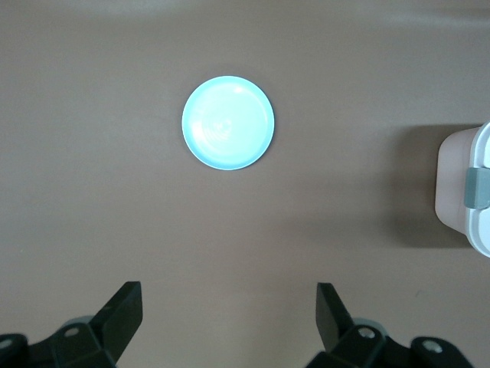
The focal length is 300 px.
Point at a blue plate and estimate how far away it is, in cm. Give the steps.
Pixel: (228, 123)
Edge pixels: (228, 76), (228, 170)
Apparent span = 170 - 76 = 94 px
True span ≈ 18.6 cm
Distance from the camera = focal length × true span / apparent span = 300 × 18.6 / 94 = 59.4 cm
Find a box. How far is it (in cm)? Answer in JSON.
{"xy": [466, 192], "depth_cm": 47.1}
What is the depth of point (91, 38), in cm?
59.8
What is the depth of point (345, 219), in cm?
62.7
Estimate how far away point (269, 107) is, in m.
0.590
